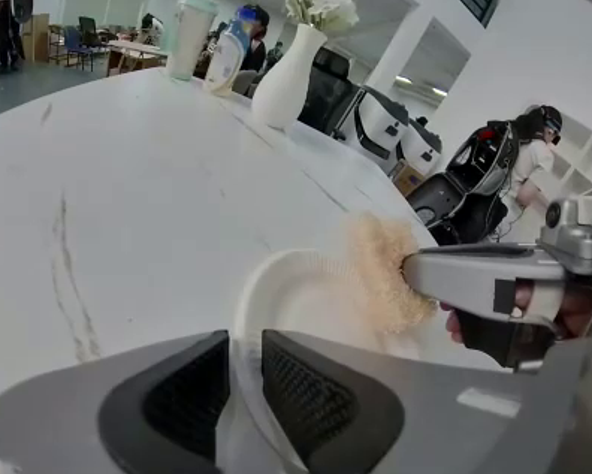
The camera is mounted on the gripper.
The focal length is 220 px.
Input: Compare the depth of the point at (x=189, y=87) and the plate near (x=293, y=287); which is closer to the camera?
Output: It looks like the plate near (x=293, y=287) is nearer.
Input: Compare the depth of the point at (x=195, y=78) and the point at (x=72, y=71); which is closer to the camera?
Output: It looks like the point at (x=195, y=78) is nearer.
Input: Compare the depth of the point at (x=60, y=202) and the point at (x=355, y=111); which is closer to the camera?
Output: It looks like the point at (x=60, y=202) is nearer.
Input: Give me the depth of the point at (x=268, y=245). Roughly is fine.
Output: 19 centimeters or so.
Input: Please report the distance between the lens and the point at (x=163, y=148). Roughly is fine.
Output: Roughly 20 centimeters.
